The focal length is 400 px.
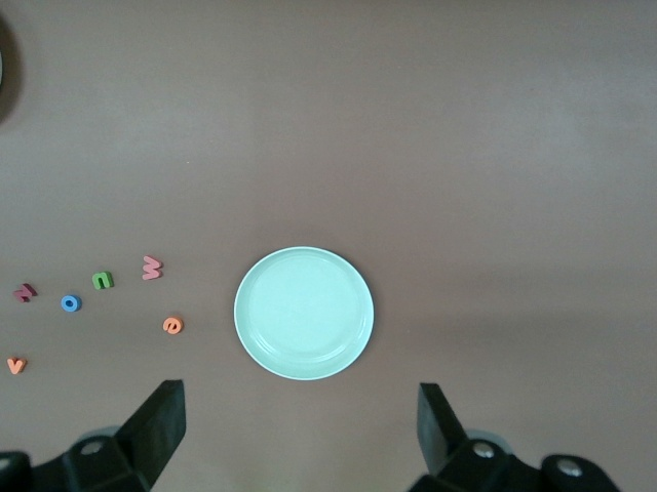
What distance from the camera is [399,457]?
0.621m

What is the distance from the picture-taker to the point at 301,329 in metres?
0.587

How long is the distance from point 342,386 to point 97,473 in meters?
0.541

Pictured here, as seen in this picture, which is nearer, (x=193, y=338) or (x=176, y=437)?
(x=176, y=437)

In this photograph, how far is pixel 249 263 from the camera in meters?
0.577

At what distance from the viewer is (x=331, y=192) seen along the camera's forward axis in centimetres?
55.8

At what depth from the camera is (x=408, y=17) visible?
0.518 metres

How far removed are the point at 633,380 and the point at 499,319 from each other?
228 millimetres

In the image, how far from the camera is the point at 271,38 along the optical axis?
20.70 inches

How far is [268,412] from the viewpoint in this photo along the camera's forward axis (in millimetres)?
615

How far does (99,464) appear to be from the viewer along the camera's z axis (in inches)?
3.80

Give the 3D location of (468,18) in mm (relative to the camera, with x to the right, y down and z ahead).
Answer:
(180, -301, 516)

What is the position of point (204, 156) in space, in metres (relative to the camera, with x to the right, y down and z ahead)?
(-0.176, -0.128, 0.553)

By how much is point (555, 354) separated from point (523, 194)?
9.67 inches

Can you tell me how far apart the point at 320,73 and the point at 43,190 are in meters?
0.429

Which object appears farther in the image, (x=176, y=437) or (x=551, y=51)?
(x=551, y=51)

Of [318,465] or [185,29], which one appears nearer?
[185,29]

